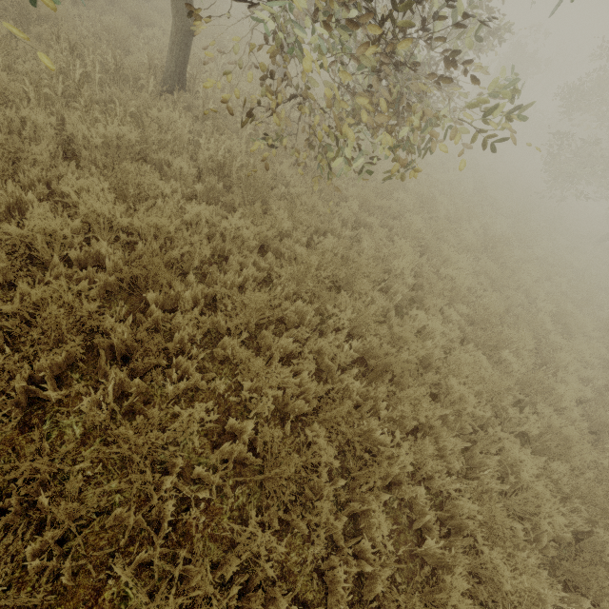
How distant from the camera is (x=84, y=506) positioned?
2363 mm

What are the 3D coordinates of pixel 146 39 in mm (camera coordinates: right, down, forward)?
(-4382, -7330, 8422)

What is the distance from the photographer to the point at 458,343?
5.47 meters

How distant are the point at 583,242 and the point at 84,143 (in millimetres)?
21462

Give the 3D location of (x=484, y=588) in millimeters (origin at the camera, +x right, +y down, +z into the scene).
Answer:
(1861, 2931, 3143)

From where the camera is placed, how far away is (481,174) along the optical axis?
47.5 ft

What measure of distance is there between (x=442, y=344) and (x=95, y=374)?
4951 millimetres

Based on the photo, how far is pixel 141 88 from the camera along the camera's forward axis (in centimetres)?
641

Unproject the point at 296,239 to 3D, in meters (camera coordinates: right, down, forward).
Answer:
(-0.14, -1.15, 5.39)

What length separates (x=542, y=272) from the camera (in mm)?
9172

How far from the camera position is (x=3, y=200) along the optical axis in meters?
3.38

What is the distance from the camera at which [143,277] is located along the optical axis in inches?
132

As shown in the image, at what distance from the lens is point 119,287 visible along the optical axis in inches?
144

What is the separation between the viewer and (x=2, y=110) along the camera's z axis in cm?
399

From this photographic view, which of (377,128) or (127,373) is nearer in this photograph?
(127,373)

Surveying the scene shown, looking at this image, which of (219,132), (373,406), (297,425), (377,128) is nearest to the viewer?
(297,425)

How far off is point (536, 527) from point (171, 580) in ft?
13.9

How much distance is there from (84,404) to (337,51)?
4569 millimetres

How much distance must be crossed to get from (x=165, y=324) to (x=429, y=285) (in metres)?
4.97

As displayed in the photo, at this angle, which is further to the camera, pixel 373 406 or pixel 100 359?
pixel 373 406

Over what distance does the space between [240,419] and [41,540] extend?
1.68 meters

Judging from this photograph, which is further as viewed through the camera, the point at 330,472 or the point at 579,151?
the point at 579,151

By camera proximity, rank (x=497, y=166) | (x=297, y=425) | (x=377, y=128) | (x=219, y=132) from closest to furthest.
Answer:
(x=297, y=425)
(x=377, y=128)
(x=219, y=132)
(x=497, y=166)
